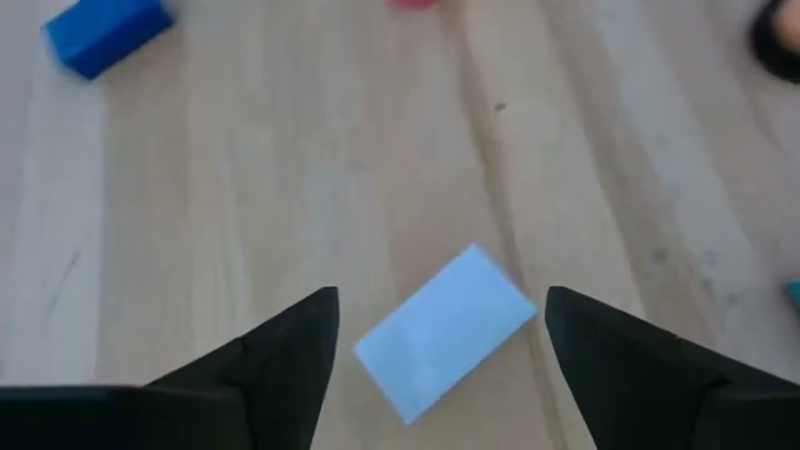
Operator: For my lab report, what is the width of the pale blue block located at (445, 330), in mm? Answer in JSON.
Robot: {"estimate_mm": 34}
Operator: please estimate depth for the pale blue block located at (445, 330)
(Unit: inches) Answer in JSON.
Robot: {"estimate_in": 5.8}
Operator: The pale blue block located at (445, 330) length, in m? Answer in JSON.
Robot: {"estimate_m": 0.061}
